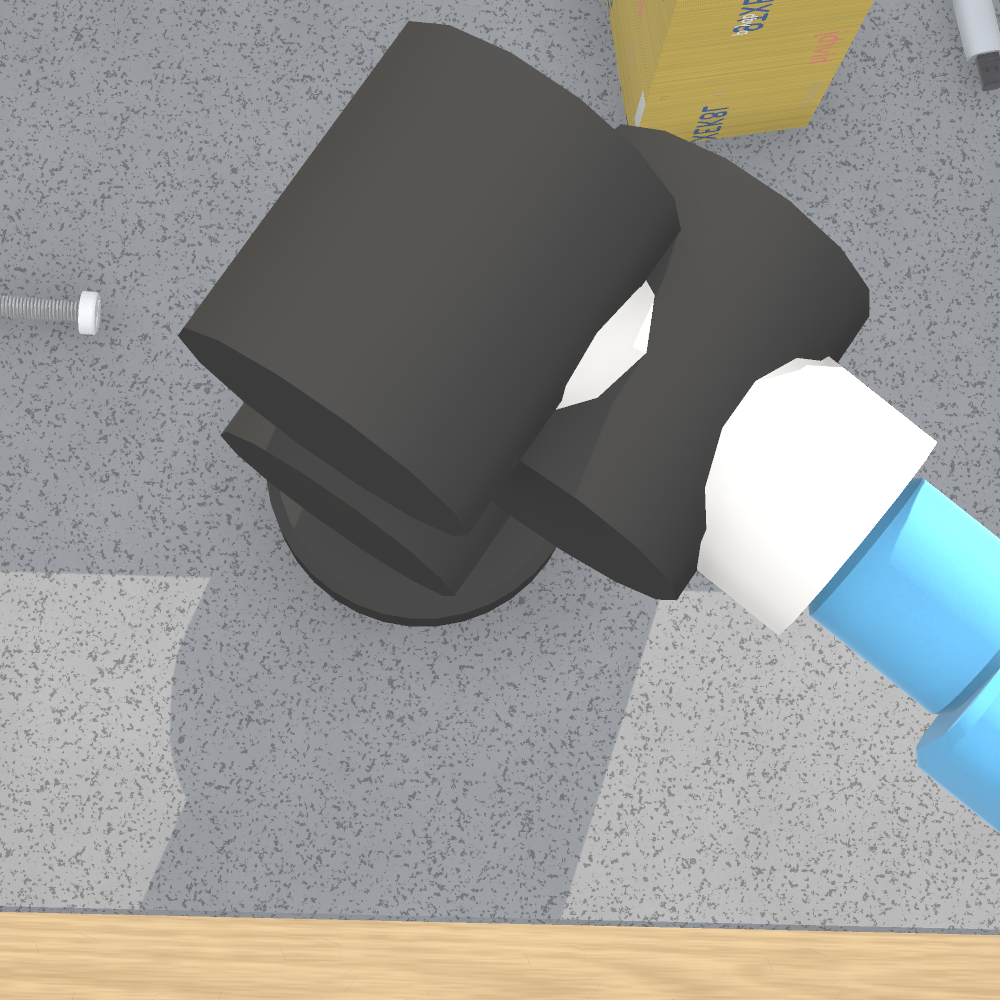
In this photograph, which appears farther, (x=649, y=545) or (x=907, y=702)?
(x=907, y=702)

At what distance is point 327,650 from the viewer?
79.7 cm

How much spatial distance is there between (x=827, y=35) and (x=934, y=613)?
0.860ft

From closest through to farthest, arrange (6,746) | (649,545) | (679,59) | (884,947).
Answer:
(649,545) → (679,59) → (6,746) → (884,947)

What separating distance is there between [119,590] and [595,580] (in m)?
0.168

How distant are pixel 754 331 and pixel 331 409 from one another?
0.113m

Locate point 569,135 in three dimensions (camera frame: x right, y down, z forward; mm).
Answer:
(15, -80, 500)

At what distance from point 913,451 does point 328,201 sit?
0.509ft

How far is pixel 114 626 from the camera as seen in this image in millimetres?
796

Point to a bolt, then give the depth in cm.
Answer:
(56,310), 80.1 cm

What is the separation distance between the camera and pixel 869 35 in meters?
0.841

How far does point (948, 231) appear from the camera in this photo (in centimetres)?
83.0

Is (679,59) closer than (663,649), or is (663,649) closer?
(679,59)

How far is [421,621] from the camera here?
77.9cm

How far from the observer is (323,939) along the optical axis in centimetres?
156.2

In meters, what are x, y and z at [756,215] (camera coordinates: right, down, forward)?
(0.061, -0.068, 0.541)

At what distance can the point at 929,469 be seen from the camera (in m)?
0.816

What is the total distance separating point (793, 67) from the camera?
2.507 feet
